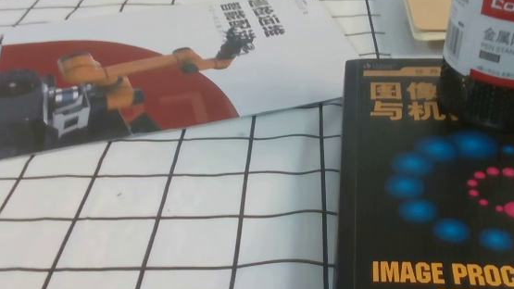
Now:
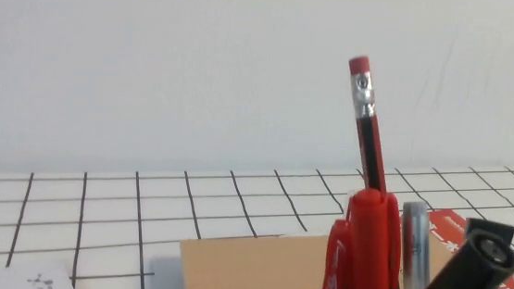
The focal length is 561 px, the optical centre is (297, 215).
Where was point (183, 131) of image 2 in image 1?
out of view
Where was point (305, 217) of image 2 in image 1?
out of view
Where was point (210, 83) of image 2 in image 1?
out of view
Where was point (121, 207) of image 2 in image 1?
out of view
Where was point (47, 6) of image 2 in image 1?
out of view
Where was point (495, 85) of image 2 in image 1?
out of view
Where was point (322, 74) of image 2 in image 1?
out of view
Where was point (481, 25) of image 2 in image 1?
out of view
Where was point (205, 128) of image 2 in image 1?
out of view
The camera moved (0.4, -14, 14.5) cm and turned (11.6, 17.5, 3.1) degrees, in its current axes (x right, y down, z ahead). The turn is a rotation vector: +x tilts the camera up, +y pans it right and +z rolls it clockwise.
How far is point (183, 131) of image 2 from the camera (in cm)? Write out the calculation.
Match in image 1: out of view, so can't triangulate
Depth by eye ≈ 57.3 cm
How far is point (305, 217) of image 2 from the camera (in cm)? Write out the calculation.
Match in image 1: out of view, so can't triangulate
Depth by eye ≈ 53.1 cm
